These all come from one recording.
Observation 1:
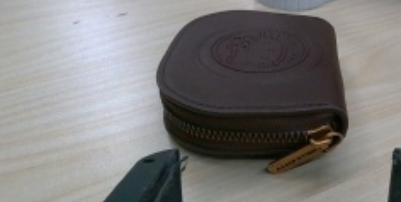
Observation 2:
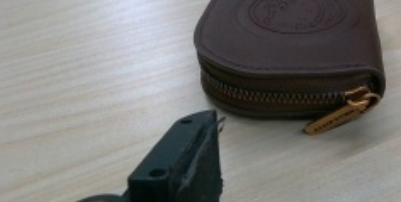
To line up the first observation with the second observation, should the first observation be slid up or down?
up
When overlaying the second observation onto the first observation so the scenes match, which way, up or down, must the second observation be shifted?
down
